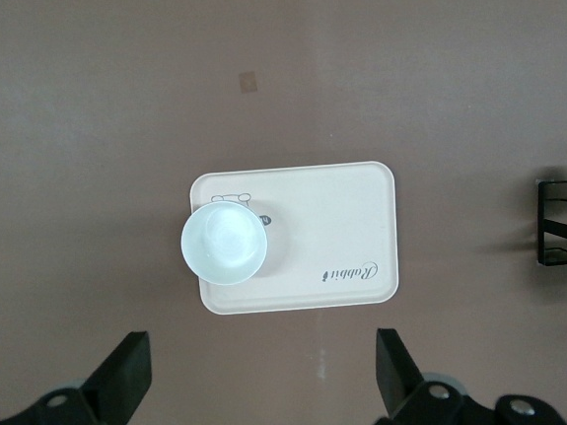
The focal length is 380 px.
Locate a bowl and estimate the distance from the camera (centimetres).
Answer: (224, 243), 57.0 cm
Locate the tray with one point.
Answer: (345, 238)
